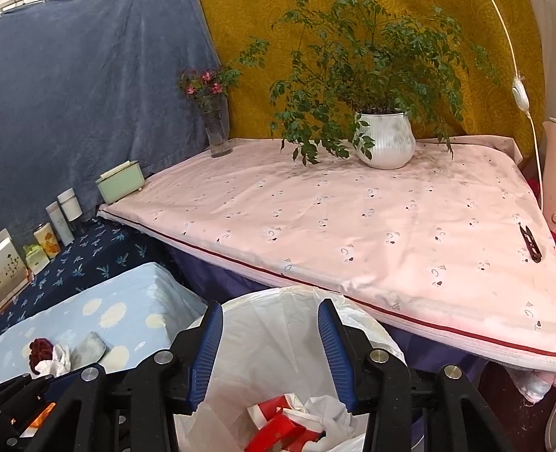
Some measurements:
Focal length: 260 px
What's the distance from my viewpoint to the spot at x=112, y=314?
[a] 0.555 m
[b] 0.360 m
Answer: [b] 0.360 m
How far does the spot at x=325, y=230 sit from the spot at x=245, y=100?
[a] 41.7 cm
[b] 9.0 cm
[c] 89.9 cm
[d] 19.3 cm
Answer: [c] 89.9 cm
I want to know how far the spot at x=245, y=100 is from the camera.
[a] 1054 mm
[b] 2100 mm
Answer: [a] 1054 mm
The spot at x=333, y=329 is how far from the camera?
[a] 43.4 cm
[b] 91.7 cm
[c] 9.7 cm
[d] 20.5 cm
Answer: [c] 9.7 cm
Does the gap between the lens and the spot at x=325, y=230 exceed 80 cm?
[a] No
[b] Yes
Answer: [a] No
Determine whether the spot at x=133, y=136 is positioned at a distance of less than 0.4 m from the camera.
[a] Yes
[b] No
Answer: [b] No
